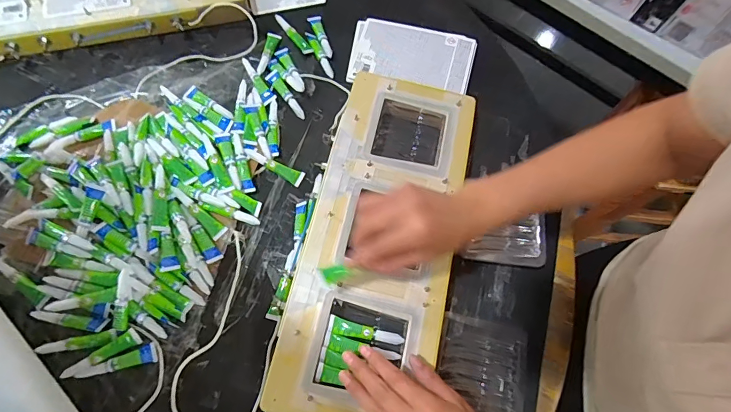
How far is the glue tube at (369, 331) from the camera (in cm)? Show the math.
Endpoints: (328, 322), (402, 344)
True size: about 8.3 cm
Apparent size = sqrt((402 - 328)^2 + (344 - 322)^2) = 77 px
Focal length: about 400 px
Depth = focal length * true size / apparent size = 400 * 8.3 / 77 = 43.1 cm
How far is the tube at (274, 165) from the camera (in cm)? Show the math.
Endpoints: (243, 152), (302, 180)
True size: about 8.5 cm
Apparent size = sqrt((302 - 243)^2 + (180 - 152)^2) = 65 px
Depth = focal length * true size / apparent size = 400 * 8.5 / 65 = 52.3 cm
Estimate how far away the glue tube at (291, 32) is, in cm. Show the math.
Endpoints: (275, 14), (310, 53)
True size: about 8.0 cm
Apparent size = sqrt((310 - 275)^2 + (53 - 14)^2) = 52 px
Depth = focal length * true size / apparent size = 400 * 8.0 / 52 = 61.5 cm
